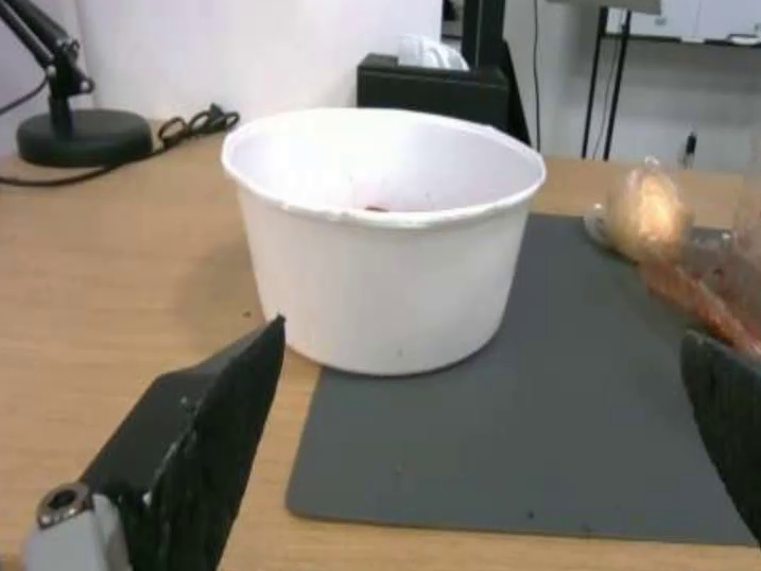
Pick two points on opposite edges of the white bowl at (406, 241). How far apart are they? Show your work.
Physical span: about 17.9 cm
Edge pixels: (248, 241), (520, 241)
Apparent span = 520 - 248 = 272 px
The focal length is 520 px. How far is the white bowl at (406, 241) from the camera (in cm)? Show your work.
Depth = focal length * physical span / apparent span = 520 * 17.9 / 272 = 34.2 cm
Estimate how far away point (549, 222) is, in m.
0.594
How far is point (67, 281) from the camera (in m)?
0.419
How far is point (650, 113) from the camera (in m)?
3.049
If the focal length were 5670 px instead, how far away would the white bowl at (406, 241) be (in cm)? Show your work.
Depth = focal length * physical span / apparent span = 5670 * 17.9 / 272 = 373.1 cm
